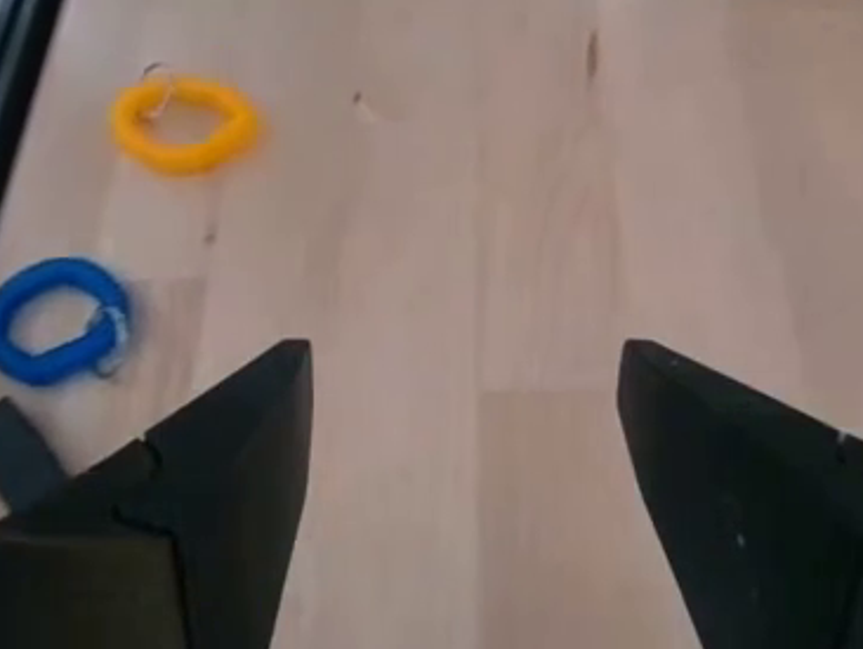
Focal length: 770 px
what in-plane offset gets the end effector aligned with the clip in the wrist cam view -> Move the gripper 0.134 meters to the left and 0.088 meters down.
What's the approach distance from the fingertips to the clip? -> 0.105 meters.
